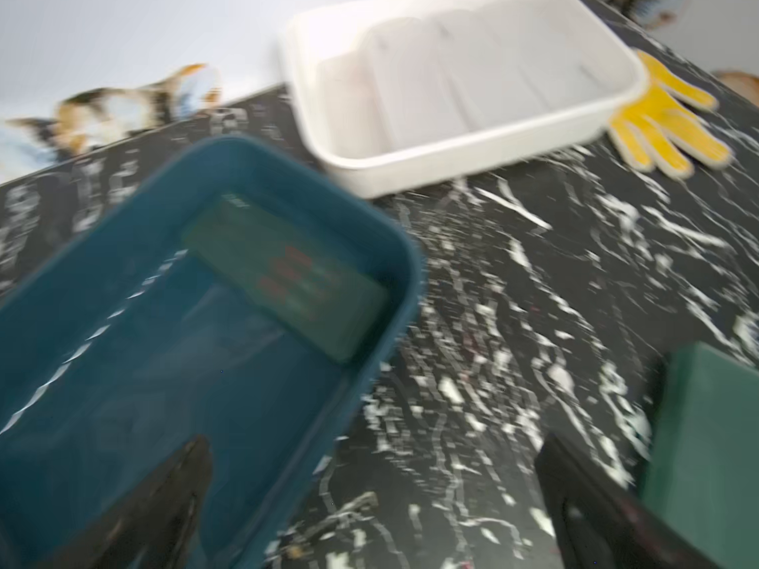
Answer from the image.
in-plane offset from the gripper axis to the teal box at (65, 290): left 25.4 centimeters; down 5.5 centimeters
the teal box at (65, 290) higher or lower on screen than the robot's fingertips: higher
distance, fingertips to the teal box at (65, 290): 31.1 centimeters
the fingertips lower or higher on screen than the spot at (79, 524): higher
